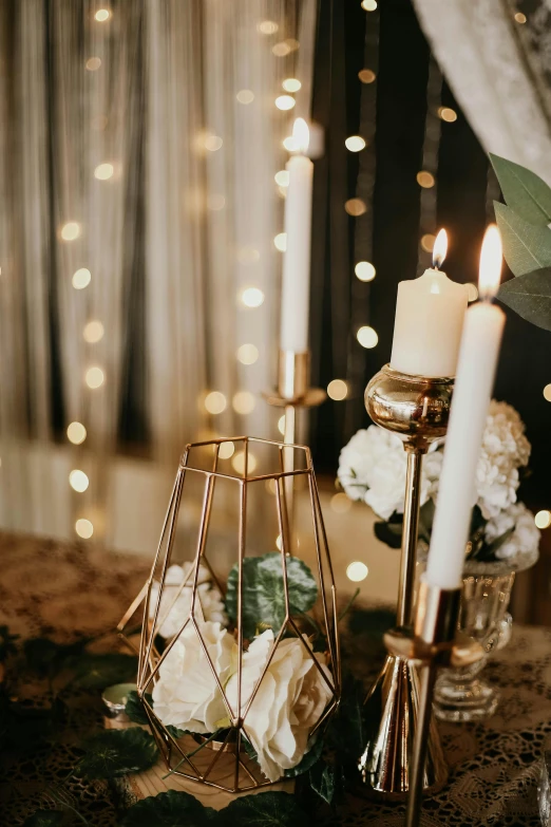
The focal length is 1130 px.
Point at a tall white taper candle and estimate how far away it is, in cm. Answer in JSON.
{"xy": [467, 425], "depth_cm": 63.0}
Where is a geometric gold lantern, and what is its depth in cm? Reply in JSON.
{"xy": [248, 623], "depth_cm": 81.6}
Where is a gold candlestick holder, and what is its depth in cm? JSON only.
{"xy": [399, 670], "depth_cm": 81.3}
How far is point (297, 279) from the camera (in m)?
0.883
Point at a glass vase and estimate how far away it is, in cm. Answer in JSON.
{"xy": [482, 628], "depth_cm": 90.6}
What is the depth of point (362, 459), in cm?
92.9
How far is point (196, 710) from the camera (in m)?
0.748
